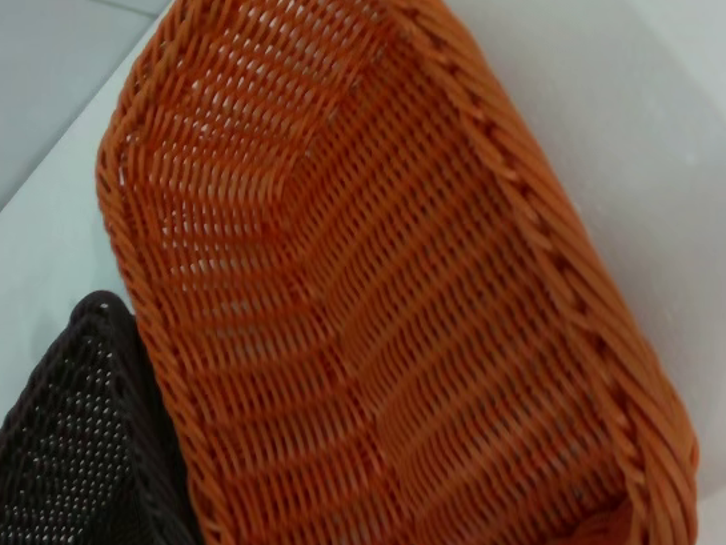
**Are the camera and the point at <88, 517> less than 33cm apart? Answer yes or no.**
no

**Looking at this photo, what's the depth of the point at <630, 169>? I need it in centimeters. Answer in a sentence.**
Its depth is about 29.1cm.

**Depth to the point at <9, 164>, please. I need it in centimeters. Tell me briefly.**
Estimated at 60.9cm.

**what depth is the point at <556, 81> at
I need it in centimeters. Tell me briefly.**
Depth: 32.0cm.

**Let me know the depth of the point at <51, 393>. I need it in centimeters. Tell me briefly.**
Somewhere near 40.7cm.

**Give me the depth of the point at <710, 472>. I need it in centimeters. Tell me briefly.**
Around 26.7cm.

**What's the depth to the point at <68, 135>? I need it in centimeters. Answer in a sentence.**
It's about 58.1cm away.

